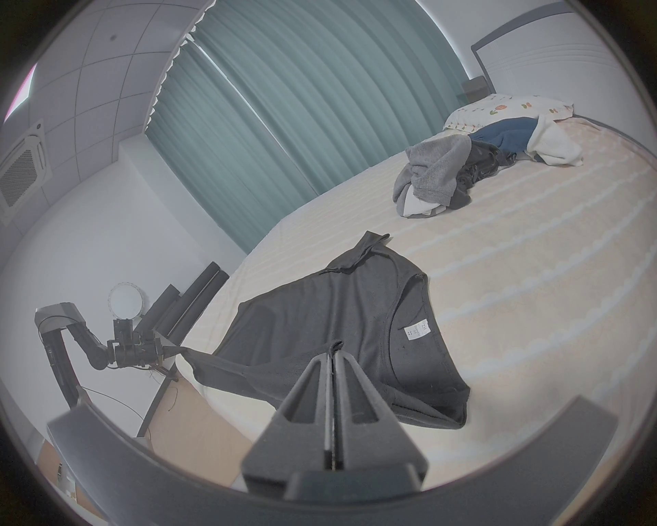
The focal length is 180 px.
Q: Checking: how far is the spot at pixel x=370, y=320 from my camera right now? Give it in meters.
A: approximately 0.262 meters
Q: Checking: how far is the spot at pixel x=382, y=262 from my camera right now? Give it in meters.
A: approximately 0.338 meters
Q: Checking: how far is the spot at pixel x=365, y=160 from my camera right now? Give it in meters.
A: approximately 1.379 meters
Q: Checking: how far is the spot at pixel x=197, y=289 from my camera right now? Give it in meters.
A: approximately 1.980 meters
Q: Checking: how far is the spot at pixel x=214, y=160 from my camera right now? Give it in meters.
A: approximately 1.713 meters
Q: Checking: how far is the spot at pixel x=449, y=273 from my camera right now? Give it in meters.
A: approximately 0.234 meters
